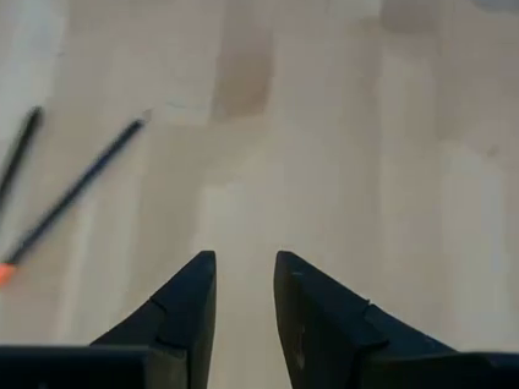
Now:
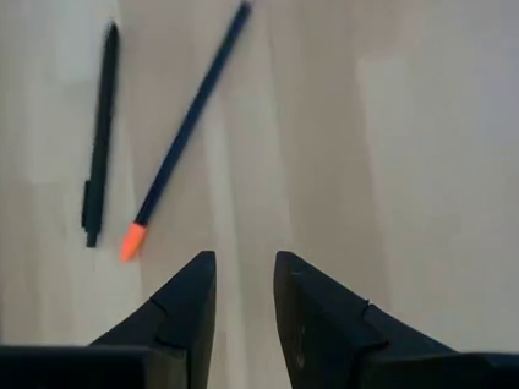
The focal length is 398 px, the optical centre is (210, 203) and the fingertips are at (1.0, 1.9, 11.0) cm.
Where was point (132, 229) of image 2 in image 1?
[3, 265]
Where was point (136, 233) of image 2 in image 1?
[5, 268]
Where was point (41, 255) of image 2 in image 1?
out of view
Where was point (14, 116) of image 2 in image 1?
out of view
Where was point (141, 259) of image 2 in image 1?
[5, 291]
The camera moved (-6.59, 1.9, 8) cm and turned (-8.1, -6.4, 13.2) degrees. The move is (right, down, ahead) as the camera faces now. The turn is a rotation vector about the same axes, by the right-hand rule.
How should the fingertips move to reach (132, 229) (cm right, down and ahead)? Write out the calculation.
Same point in image 1: (3, 265)
Lens distortion: small
Without the rotation = (3, 265) rotated by (8.1, 6.4, -13.2) degrees = (71, 245)
Parallax in x = 71 - 132 = -61 px
Pixels from centre = 71 - 210 = -139 px
Depth = (focal length * move right - pixels from centre * move ahead) / parallax = (398 * (-6.59) - (-139) * 8) / (-61) = (-2622.82 - (-1112)) / (-61) = -1510.82 / (-61) = 24.8 cm
Right of the camera = (x - centre x) * depth / focal length = (132 - 210) * 24.8 / 398 = -4.9 cm
Down from the camera = (y - centre y) * depth / focal length = (229 - 203) * 24.8 / 398 = 1.6 cm
Offset = (right, down, depth) - fingertips = (-4.9, 1.6, 24.8) - (1.0, 1.9, 11.0) = (-5.9, -0.3, 13.8) cm
Is that point where the fingertips would close? no
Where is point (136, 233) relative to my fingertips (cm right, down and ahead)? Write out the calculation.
Same point in image 1: (5, 268)
Lens distortion: small
Without the rotation = (5, 268) rotated by (8.1, 6.4, -13.2) degrees = (74, 247)
Parallax in x = 74 - 136 = -62 px
Pixels from centre = 74 - 210 = -136 px
Depth = (focal length * move right - pixels from centre * move ahead) / parallax = (398 * (-6.59) - (-136) * 8) / (-62) = (-2622.82 - (-1088)) / (-62) = -1534.82 / (-62) = 24.8 cm
Right of the camera = (x - centre x) * depth / focal length = (136 - 210) * 24.8 / 398 = -4.6 cm
Down from the camera = (y - centre y) * depth / focal length = (233 - 203) * 24.8 / 398 = 1.9 cm
Offset = (right, down, depth) - fingertips = (-4.6, 1.9, 24.8) - (1.0, 1.9, 11.0) = (-5.6, 0.0, 13.8) cm
Is that point where the fingertips would close? no
